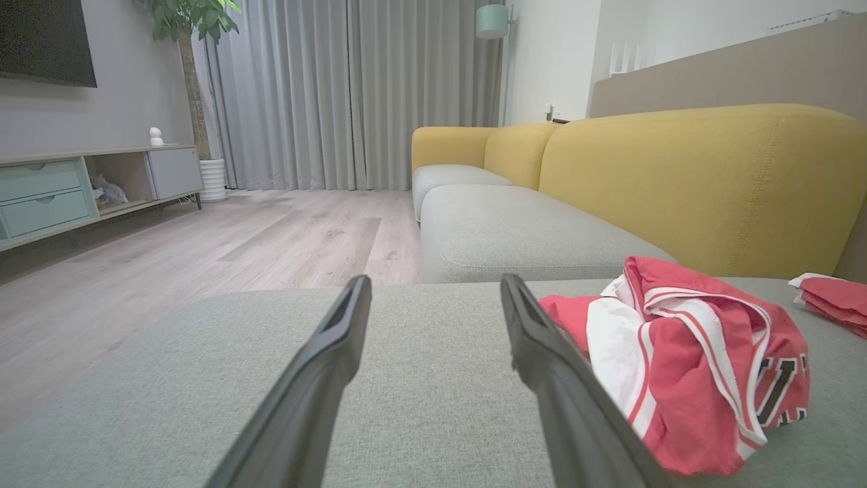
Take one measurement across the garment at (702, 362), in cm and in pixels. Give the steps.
Real span: about 18.6 cm
Edge pixels: (624, 266), (767, 443)
Span in the image = sqrt((767 - 624)^2 + (443 - 266)^2) = 228 px
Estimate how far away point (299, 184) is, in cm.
362.0
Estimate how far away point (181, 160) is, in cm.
234.1
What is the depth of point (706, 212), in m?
0.733
